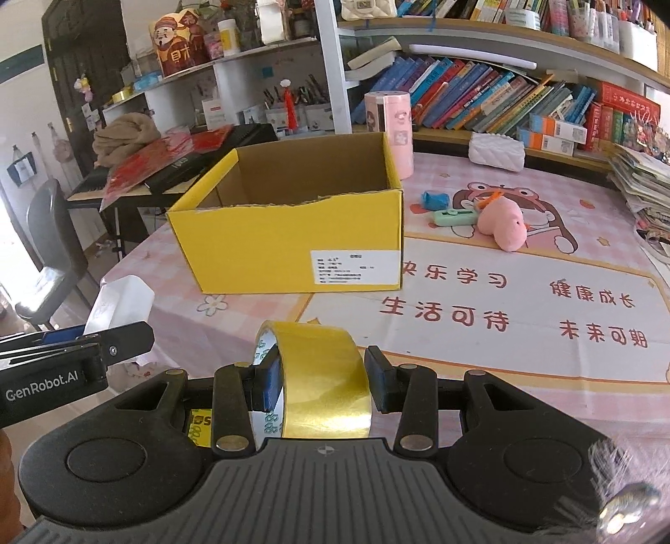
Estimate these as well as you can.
Operator: Compute the depth of the box seen at [289, 234] in camera coordinates. Roughly is fine.
Robot: 0.29 m
Operator: Out of the charger seen at [119, 303] and the spot at [81, 160], which one is the farther away?
Robot: the spot at [81, 160]
Operator: How much farther away does the spot at [87, 198] sit than the pink canister seen at [391, 125]? Roughly is fine.
Robot: 0.39 m
Operator: Find the depth of the pink plush toy seen at [502, 221]. Roughly is fine.
Robot: 0.34 m
Operator: Depth to the spot at [316, 236], please. Roughly is fine.
Robot: 0.29 m
Operator: What depth would a depth sensor at the camera report for the spot at [183, 158]? Roughly is fine.
Robot: 0.70 m
